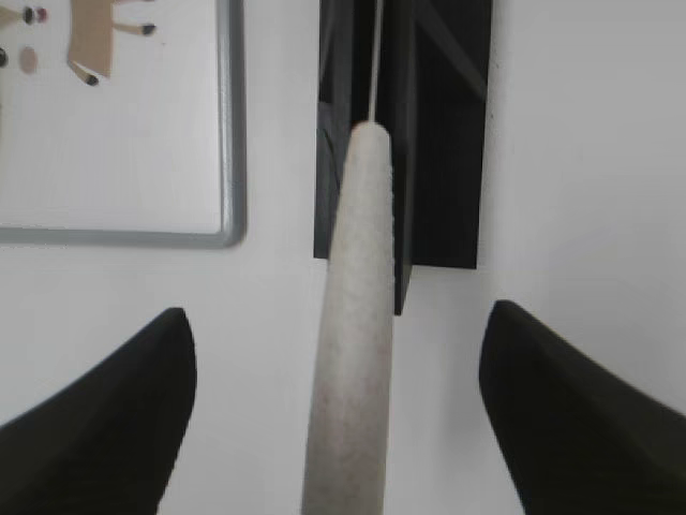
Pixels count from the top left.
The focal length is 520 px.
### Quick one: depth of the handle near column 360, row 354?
Approximately 5 in.

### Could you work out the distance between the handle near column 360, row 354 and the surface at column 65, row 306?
Estimated: 9 in.

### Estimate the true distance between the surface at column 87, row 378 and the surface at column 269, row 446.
Around 8 in.

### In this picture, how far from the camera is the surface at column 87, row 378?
The surface at column 87, row 378 sits about 3 in away.

